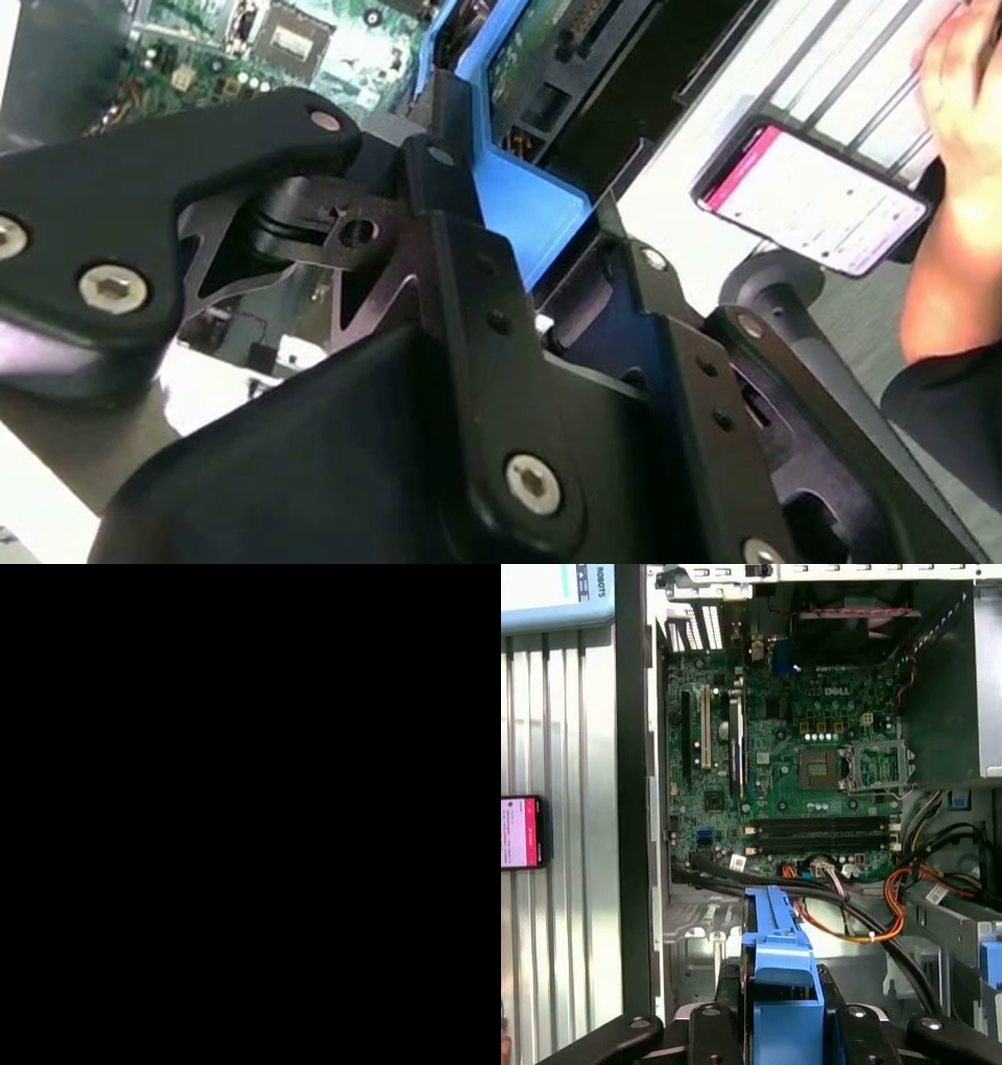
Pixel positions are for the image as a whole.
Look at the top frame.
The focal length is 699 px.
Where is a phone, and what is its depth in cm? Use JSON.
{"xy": [811, 196], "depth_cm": 49.2}
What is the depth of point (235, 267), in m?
0.103
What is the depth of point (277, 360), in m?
0.389
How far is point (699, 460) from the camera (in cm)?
7.7
